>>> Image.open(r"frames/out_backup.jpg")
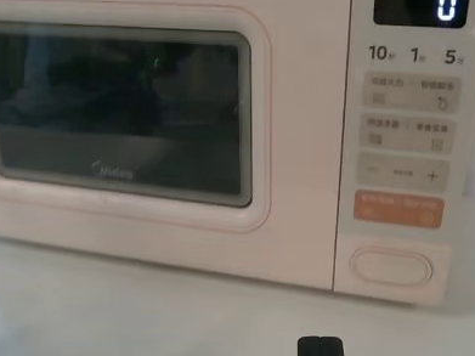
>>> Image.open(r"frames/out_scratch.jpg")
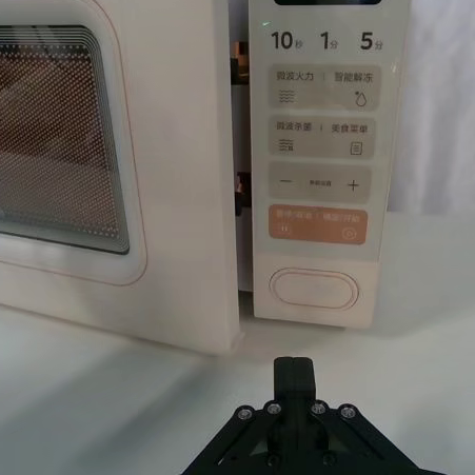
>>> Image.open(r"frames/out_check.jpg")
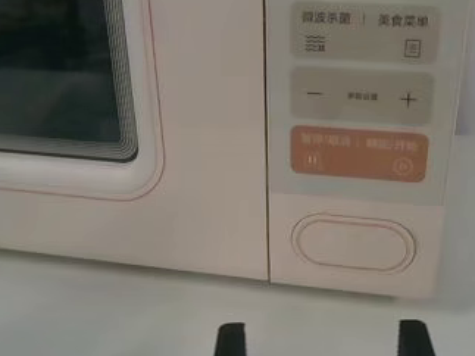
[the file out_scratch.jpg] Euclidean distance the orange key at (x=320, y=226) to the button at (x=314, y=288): 1.8 inches
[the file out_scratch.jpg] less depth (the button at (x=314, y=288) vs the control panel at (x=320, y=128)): the control panel
